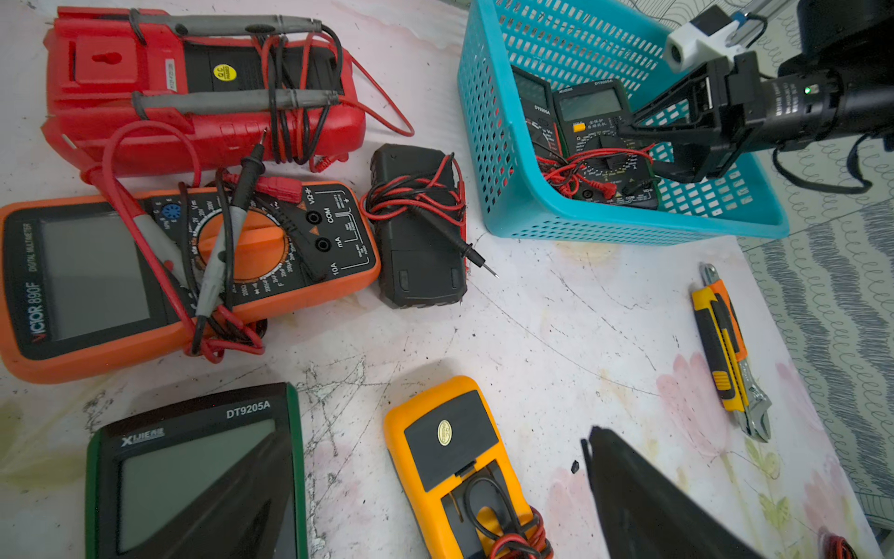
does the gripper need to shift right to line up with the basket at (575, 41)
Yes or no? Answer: Yes.
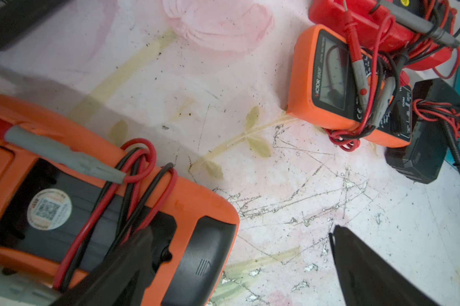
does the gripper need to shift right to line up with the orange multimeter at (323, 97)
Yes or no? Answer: Yes.
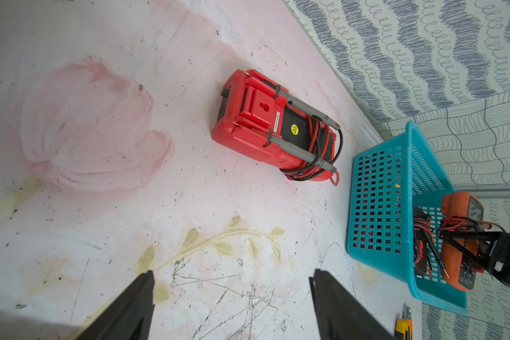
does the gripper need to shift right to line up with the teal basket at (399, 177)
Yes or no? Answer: Yes.
